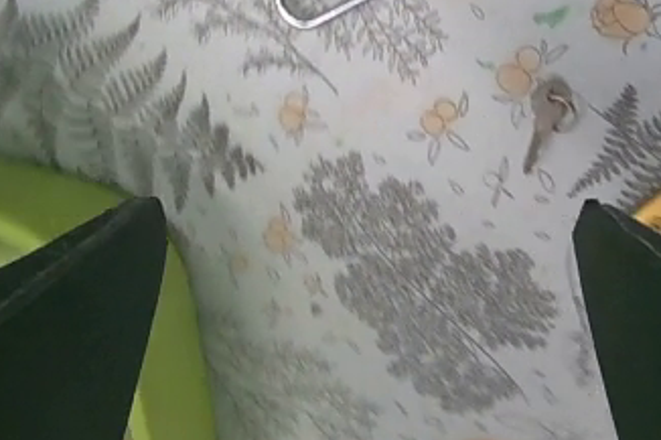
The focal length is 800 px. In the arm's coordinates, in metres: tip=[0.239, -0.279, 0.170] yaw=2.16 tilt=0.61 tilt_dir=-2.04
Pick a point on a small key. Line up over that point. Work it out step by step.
Small key: pixel (552, 96)
Where the gripper would land: (515, 32)
Gap right in the image ≈ 0.015 m
Gap up in the image ≈ -0.022 m
Image right, in the arm's axes = (cos(yaw), sin(yaw)) = (cos(2.16), sin(2.16)) = (-0.556, 0.831)
Image up, in the arm's axes = (-sin(yaw), cos(yaw)) = (-0.831, -0.556)
Move = gap right × image right + gap up × image up = 0.015 × (-0.556, 0.831) + (-0.022) × (-0.831, -0.556) = (0.010, 0.025) m
New position = tip + move = (0.239, -0.279) + (0.010, 0.025) = (0.249, -0.254) m
Distance to move = √(0.010² + 0.025²) = 0.027 m
Lined up before the move (within 0.02 m)? 0.027 ≥ 0.02, so no
